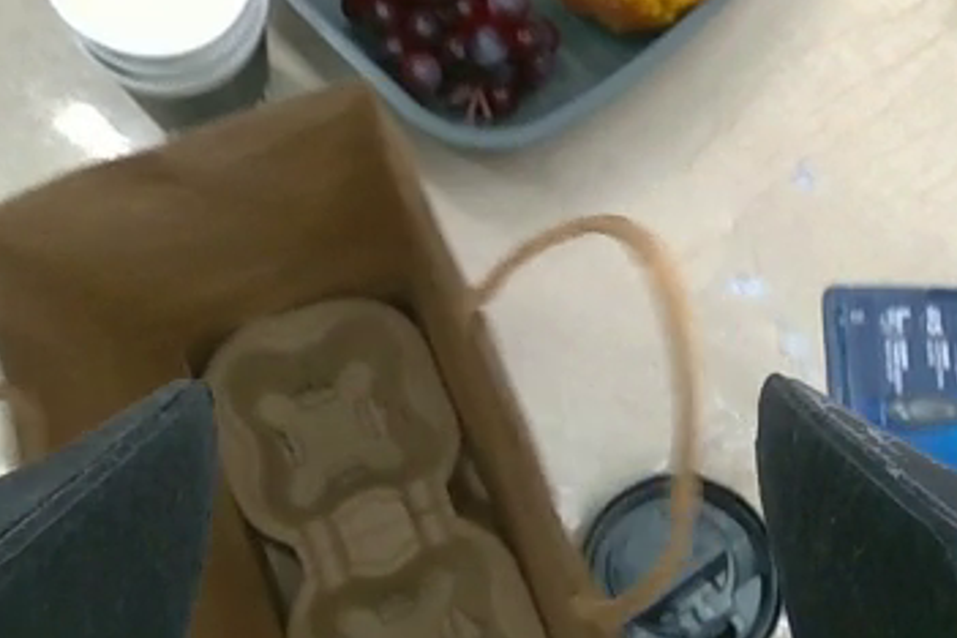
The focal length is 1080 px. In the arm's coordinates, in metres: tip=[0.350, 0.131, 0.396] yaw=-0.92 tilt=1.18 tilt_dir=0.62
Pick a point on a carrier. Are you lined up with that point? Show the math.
Carrier: pixel (380, 543)
Where the gripper would land if lowered straight down: (442, 542)
Gap right in the picture ~ -0.028 m
Gap up in the picture ~ -0.002 m
Picture right, in the arm's axes = (cos(yaw), sin(yaw)) = (cos(-0.92), sin(-0.92)) = (0.606, -0.796)
Picture up, in the arm's axes = (-sin(yaw), cos(yaw)) = (0.796, 0.606)
Move = gap right * picture right + gap up * picture up = -0.028 * (0.606, -0.796) + (-0.002) * (0.796, 0.606) = (-0.019, 0.021) m
Target = tip + move = (0.350, 0.131) + (-0.019, 0.021) = (0.331, 0.152) m
Distance to move = sqrt((-0.019)**2 + 0.021**2) = 0.028 m
Lined up (within 0.02 m)? 0.028 >= 0.02, so no
